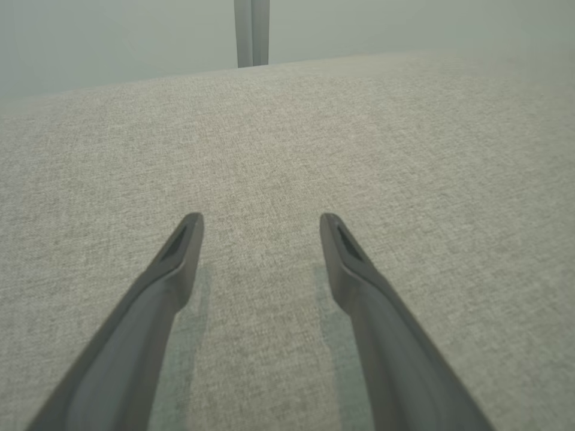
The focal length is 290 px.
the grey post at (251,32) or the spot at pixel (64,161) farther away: The grey post at (251,32)
